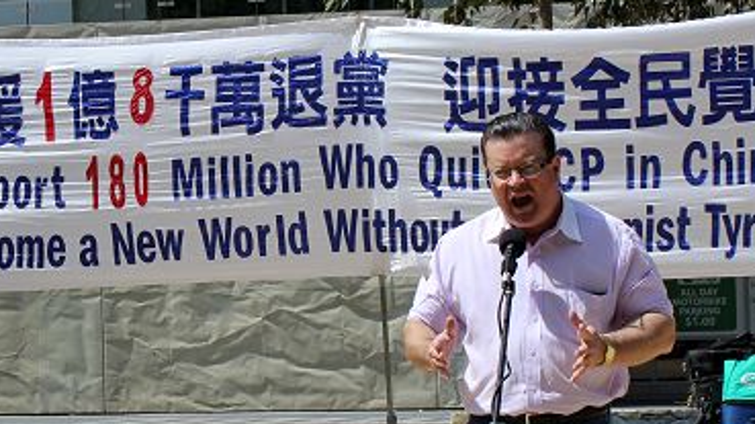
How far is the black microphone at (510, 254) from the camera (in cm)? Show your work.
Opposite edges: (511, 227), (511, 275)
Physical size across the line of sight ≈ 12.9 cm
Apparent size = 275 − 227 = 48 px
Focal length ≈ 1800 px
Distance from the camera = focal length × physical size ÷ apparent size = 1800 × 12.9 ÷ 48 = 483.8 cm
